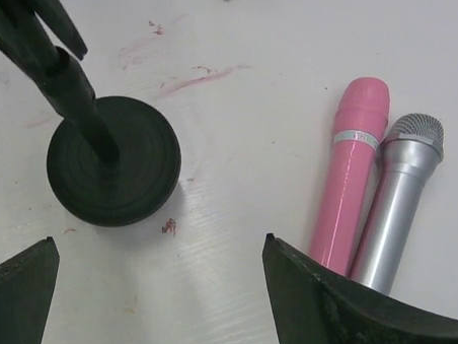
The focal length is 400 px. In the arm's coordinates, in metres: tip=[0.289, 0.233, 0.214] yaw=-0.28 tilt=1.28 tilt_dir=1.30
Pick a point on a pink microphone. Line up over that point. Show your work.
Pink microphone: at (363, 110)
Where the gripper would land: (175, 314)
Error right in the picture ≈ 0.170 m
Error up in the picture ≈ 0.165 m
Picture right, in the arm's axes = (cos(yaw), sin(yaw)) = (cos(-0.28), sin(-0.28)) = (0.961, -0.276)
Picture up, in the arm's axes = (-sin(yaw), cos(yaw)) = (0.276, 0.961)
Move = error right · picture right + error up · picture up = 0.170 · (0.961, -0.276) + 0.165 · (0.276, 0.961) = (0.209, 0.112) m
New position = tip + move = (0.289, 0.233) + (0.209, 0.112) = (0.498, 0.345) m
Length of the move = √(0.209² + 0.112²) = 0.237 m
Lined up before the move (within 0.02 m)? 0.237 ≥ 0.02, so no
